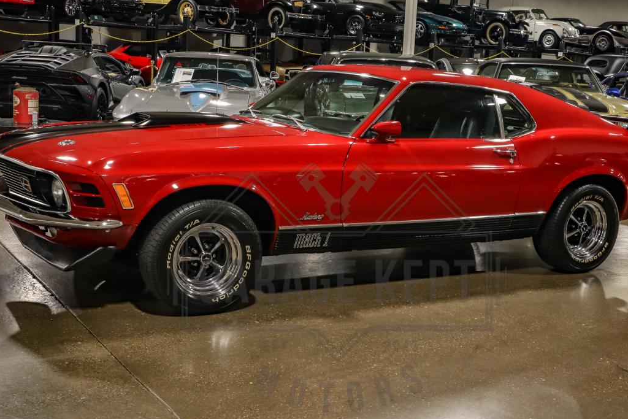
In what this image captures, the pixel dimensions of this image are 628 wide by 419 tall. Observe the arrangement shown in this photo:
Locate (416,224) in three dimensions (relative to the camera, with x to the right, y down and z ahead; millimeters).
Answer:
(655, 94, 4681)

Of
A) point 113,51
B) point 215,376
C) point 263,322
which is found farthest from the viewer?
point 113,51

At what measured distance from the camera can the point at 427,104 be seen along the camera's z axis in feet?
15.7

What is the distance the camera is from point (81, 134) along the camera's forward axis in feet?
14.3

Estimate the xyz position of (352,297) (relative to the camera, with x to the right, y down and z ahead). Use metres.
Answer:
(0.25, 0.56, 4.72)

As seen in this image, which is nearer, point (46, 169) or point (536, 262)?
point (46, 169)

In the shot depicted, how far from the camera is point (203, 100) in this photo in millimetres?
8721

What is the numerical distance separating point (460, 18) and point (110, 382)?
70.6 feet

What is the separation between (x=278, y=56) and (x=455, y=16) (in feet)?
26.1

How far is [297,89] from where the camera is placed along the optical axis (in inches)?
203

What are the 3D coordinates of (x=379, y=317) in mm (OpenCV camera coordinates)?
(389, 642, 4379)

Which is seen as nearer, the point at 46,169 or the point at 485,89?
the point at 46,169

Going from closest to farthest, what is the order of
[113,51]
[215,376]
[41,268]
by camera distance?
[215,376], [41,268], [113,51]

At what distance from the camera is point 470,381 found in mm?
3555

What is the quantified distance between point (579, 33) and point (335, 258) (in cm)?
2100

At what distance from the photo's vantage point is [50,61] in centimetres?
1089

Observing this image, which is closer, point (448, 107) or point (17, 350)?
point (17, 350)

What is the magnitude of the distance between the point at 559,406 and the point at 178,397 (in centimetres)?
172

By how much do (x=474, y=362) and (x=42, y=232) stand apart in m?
2.43

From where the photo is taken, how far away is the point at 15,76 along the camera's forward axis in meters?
10.6

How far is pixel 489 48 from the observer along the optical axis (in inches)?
875

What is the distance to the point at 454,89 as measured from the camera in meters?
4.89

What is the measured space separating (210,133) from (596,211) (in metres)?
2.89
